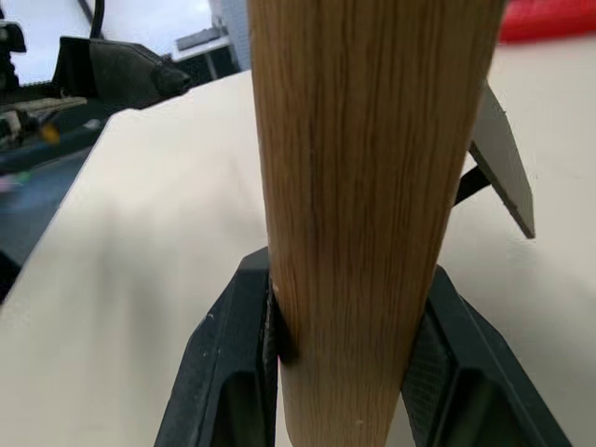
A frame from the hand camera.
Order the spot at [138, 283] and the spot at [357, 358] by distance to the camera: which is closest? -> The spot at [357, 358].
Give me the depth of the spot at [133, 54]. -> Around 13.6 cm.
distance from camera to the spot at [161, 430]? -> Around 5.5 cm.
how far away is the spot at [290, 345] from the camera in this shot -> Around 7.4 cm.
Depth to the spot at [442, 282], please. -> Around 7.2 cm.
